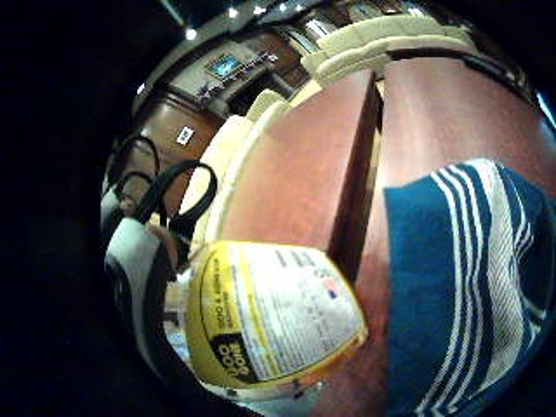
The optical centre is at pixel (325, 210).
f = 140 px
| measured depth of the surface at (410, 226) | 8.2 cm |
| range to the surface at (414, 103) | 12.2 cm |
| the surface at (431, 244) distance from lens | 6.9 cm |
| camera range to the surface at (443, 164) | 9.5 cm |
